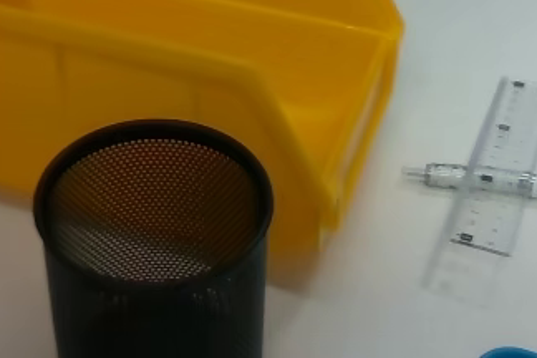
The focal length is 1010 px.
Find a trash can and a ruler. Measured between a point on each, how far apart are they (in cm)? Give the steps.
Trash can: at (154, 211), depth ≈ 40.5 cm
Ruler: at (481, 224), depth ≈ 45.4 cm
Difference across the image ≈ 14.5 cm
Depth difference = 45.4 − 40.5 = 4.9 cm
Total distance = √(difference across the image² + depth difference²) = √(14.5² + 4.9²) = 15.3 cm
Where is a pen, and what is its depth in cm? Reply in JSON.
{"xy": [438, 174], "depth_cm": 49.9}
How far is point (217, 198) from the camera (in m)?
0.389
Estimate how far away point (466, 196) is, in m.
0.477
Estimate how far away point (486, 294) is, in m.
0.448
